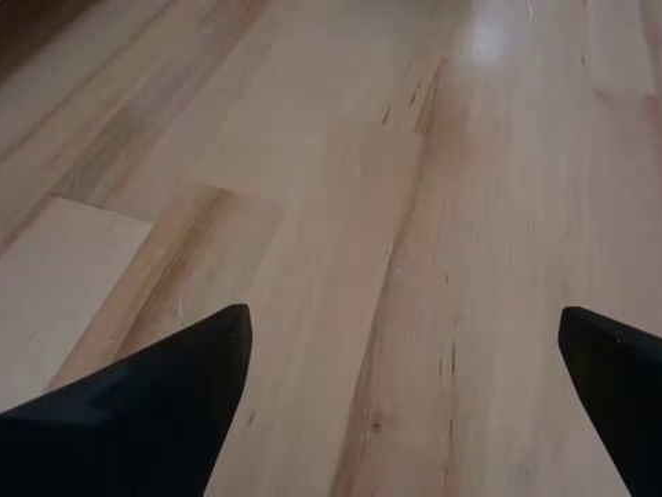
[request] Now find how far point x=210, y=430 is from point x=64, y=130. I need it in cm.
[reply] ~17.9 centimeters
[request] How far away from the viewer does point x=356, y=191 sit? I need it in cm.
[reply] About 20.1 centimeters from the camera.
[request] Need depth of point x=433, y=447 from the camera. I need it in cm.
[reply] 14.3 centimeters.
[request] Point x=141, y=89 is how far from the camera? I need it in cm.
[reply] I'd say 22.9 centimeters.
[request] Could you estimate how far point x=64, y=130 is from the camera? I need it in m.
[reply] It's about 0.211 meters away.
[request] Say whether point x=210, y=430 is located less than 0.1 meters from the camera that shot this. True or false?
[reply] True
